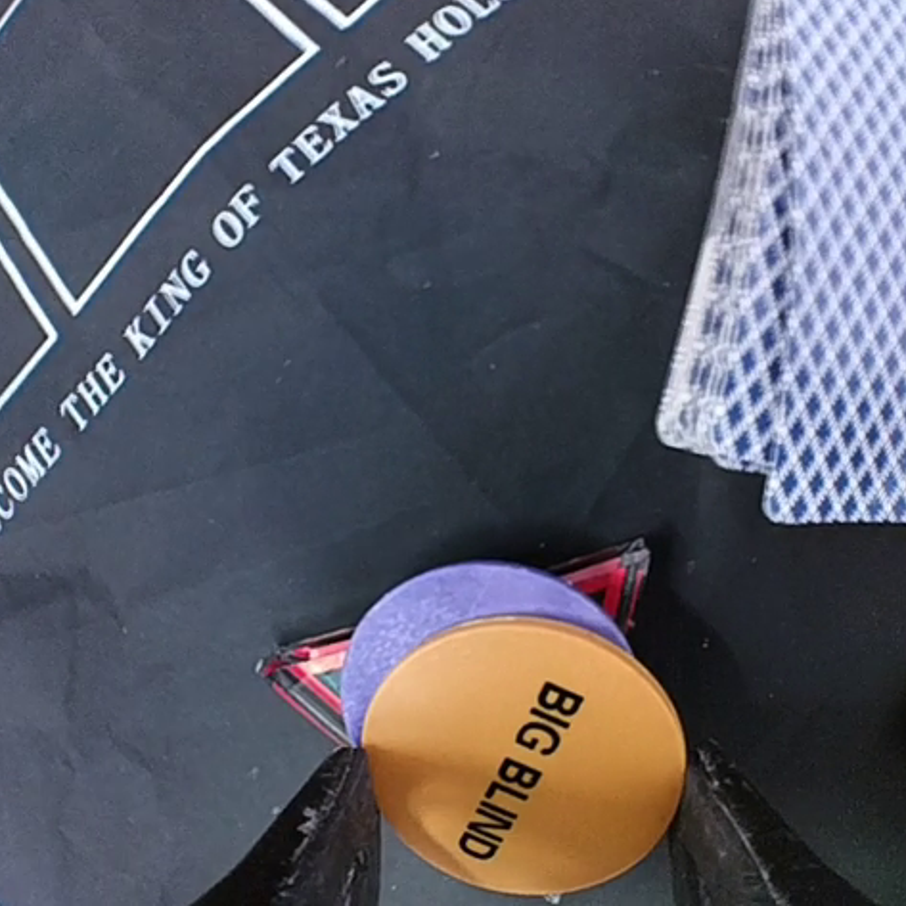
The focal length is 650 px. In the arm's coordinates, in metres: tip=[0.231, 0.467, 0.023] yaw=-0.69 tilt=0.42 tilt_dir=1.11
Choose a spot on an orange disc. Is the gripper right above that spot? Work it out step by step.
Orange disc: at (523, 744)
Where the gripper would land: (525, 777)
Error right in the picture ≈ 0.001 m
Error up in the picture ≈ 0.013 m
Picture right, in the arm's axes = (cos(yaw), sin(yaw)) = (cos(-0.69), sin(-0.69)) = (0.771, -0.637)
Picture up, in the arm's axes = (-sin(yaw), cos(yaw)) = (0.637, 0.771)
Move = error right · picture right + error up · picture up = 0.001 · (0.771, -0.637) + 0.013 · (0.637, 0.771) = (0.009, 0.009) m
Target = tip + move = (0.231, 0.467) + (0.009, 0.009) = (0.240, 0.476) m
Distance to move = √(0.009² + 0.009²) = 0.013 m
Lined up (within 0.02 m)? 0.013 < 0.02, so yes
